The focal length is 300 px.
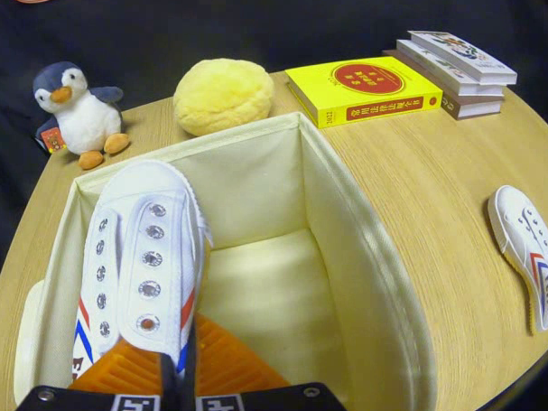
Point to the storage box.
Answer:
[366, 285]

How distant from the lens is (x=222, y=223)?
0.285 meters

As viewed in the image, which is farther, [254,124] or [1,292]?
[1,292]

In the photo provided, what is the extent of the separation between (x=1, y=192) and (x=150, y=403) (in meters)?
0.943

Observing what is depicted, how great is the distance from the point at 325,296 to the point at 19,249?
46.8 centimetres

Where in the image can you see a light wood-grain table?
(439,203)

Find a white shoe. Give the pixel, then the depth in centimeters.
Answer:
(145, 249), 12.4 centimeters

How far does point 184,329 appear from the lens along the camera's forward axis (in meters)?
0.110

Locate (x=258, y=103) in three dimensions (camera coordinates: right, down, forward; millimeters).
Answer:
(-15, -171, 416)

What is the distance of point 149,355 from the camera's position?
0.314 ft

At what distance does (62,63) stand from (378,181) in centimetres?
53.7

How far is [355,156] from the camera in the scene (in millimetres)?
419

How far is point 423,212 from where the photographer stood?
34.4 cm

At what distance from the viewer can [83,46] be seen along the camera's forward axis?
1.702ft

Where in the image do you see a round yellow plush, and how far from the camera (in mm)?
(222,97), 393 mm

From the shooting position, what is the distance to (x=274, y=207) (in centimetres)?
28.0

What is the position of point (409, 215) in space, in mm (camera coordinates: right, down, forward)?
(173, 15, 344)

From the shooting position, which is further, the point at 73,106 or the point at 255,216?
the point at 73,106

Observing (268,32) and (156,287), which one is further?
(268,32)

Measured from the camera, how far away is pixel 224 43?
60.3 centimetres

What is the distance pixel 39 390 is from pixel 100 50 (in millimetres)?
785

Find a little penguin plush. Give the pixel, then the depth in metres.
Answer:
(78, 113), 0.403 metres

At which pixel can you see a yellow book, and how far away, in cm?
[366,90], 46.3 cm
